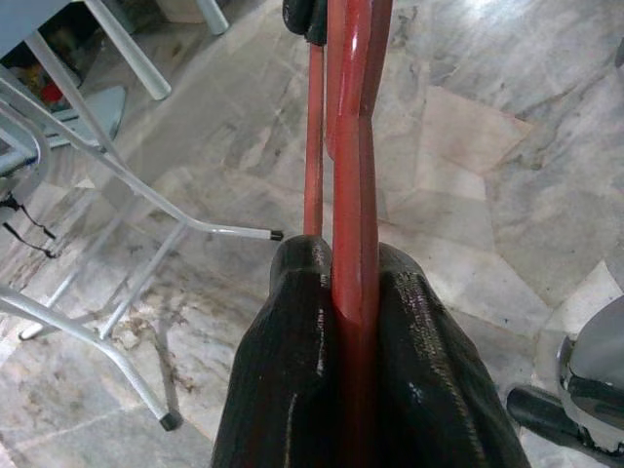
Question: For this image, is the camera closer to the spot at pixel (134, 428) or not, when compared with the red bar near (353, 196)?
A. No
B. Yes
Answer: A

